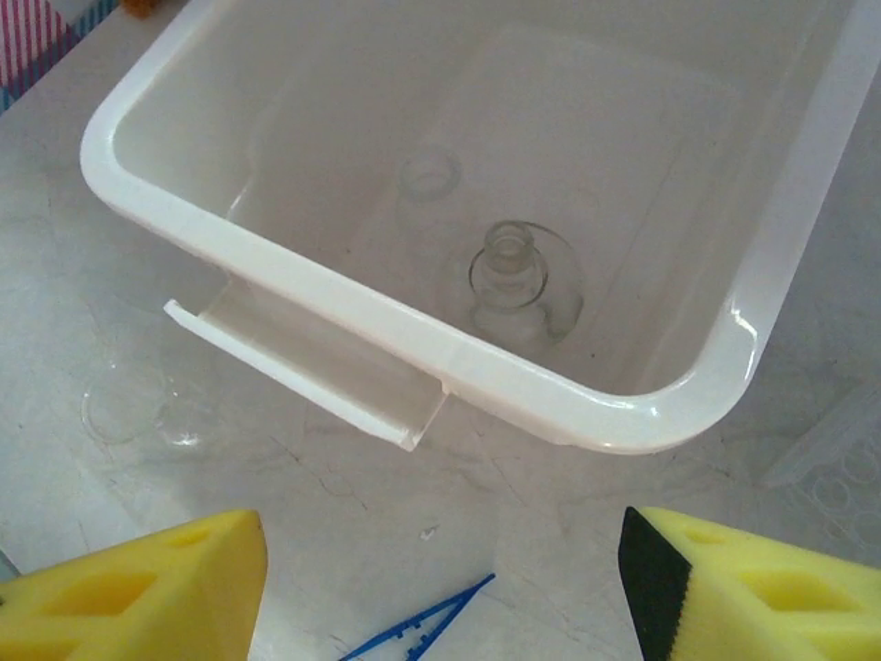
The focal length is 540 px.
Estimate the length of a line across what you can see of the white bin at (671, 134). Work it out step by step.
Actual size: about 20.0 cm
Edge pixels: (145, 226), (811, 226)
Size in pixels = 811 - 145 = 666 px
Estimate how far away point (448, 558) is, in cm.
28.6
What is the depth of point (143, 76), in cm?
20.3
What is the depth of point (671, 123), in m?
0.358
